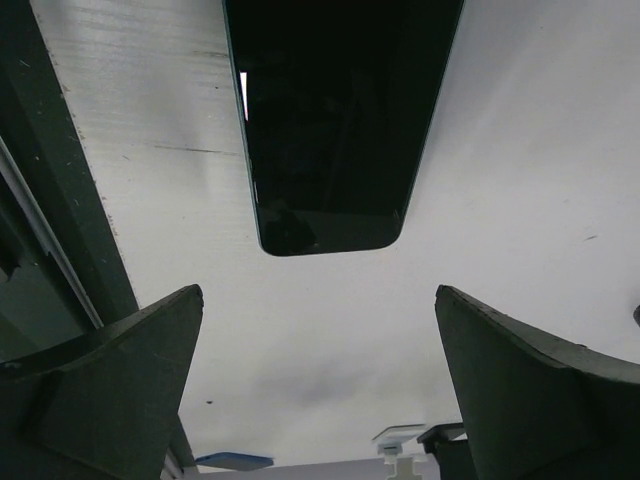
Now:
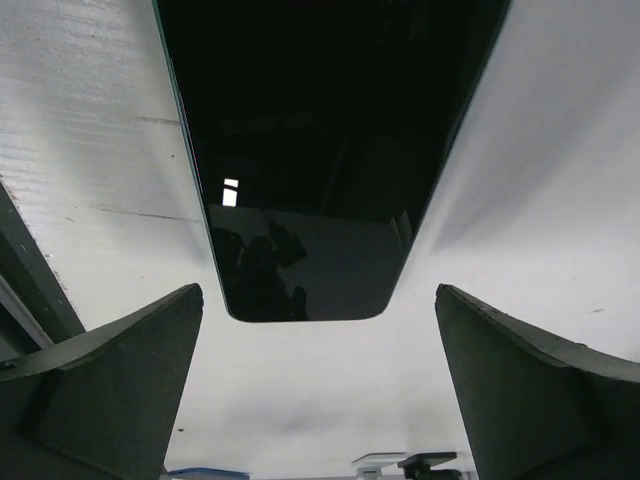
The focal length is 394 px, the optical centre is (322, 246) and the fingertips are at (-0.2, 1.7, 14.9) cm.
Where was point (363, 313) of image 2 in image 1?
[379, 243]
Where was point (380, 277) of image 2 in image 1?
[392, 197]
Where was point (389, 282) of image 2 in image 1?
[401, 204]
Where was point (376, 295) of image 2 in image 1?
[390, 218]
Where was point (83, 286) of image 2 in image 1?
[132, 231]
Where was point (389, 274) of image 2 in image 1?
[400, 194]
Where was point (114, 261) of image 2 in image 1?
[161, 201]
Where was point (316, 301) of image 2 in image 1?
[337, 231]
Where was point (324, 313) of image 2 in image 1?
[344, 244]
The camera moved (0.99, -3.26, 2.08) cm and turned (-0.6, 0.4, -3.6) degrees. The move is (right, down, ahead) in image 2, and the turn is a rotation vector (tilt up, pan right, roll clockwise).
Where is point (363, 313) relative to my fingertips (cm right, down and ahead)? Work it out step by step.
Same point in image 1: (379, 243)
Lens distortion: small
Without the rotation = (379, 243) rotated by (0.6, -0.4, 3.6) degrees = (376, 242)
Parallax in y = 242 - 313 = -71 px
Pixels from centre = 242 - 246 = -4 px
Depth = (focal length · move down - pixels from centre · move ahead) / parallax = (394 · (-3.26) - (-4) · 2.08) / (-71) = (-1284.44 - (-8.32)) / (-71) = -1276.12 / (-71) = 18.0 cm
Right of the camera = (x - centre x) · depth / focal length = (363 - 322) · 18.0 / 394 = 1.9 cm
Down from the camera = (y - centre y) · depth / focal length = (313 - 246) · 18.0 / 394 = 3.1 cm
From the fingertips = (right, down, depth) - fingertips = (1.9, 3.1, 18.0) - (-0.2, 1.7, 14.9) = (2.1, 1.4, 3.1) cm
Between the fingers? no
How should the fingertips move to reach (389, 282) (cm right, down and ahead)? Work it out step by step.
Same point in image 1: (401, 204)
Lens distortion: small
Without the rotation = (401, 204) rotated by (0.6, -0.4, 3.6) degrees = (401, 205)
Parallax in y = 205 - 282 = -77 px
Pixels from centre = 205 - 246 = -41 px
Depth = (focal length · move down - pixels from centre · move ahead) / parallax = (394 · (-3.26) - (-41) · 2.08) / (-77) = (-1284.44 - (-85.28)) / (-77) = -1199.16 / (-77) = 15.6 cm
Right of the camera = (x - centre x) · depth / focal length = (389 - 322) · 15.6 / 394 = 2.7 cm
Down from the camera = (y - centre y) · depth / focal length = (282 - 246) · 15.6 / 394 = 1.4 cm
From the fingertips = (right, down, depth) - fingertips = (2.7, 1.4, 15.6) - (-0.2, 1.7, 14.9) = (2.9, -0.3, 0.7) cm
Between the fingers? maybe
